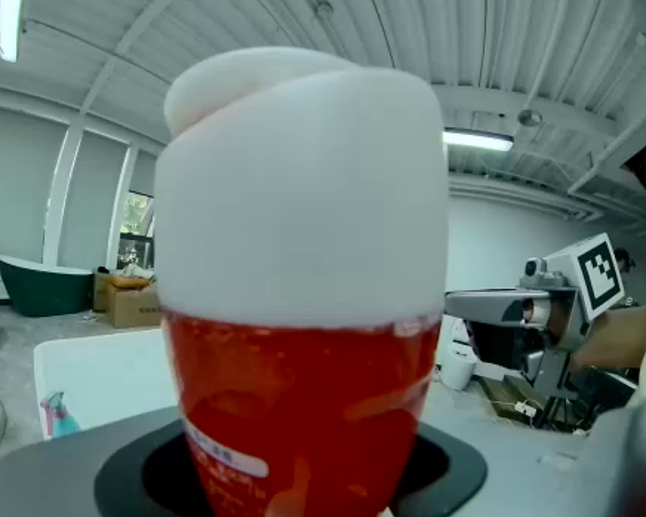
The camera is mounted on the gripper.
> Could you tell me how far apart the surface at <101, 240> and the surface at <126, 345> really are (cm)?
Straight line: 285.8 centimetres.
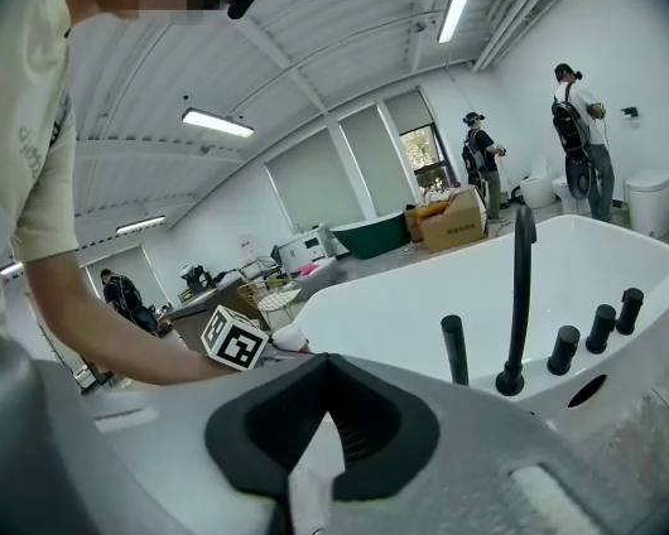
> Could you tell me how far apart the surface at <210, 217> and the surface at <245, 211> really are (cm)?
Straight line: 108.9 centimetres.
